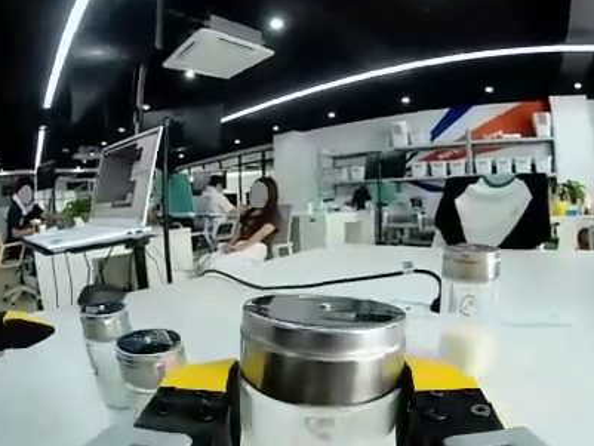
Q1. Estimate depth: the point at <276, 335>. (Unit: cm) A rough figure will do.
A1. About 8cm.

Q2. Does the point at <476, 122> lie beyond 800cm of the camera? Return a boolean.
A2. False

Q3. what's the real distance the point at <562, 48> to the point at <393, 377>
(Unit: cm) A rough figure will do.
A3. Just about 391cm.

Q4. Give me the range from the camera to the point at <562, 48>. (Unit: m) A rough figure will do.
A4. 2.03m.

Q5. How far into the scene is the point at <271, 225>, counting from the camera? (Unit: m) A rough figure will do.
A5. Looks like 2.46m.

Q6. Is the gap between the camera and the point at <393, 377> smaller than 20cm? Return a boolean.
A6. True

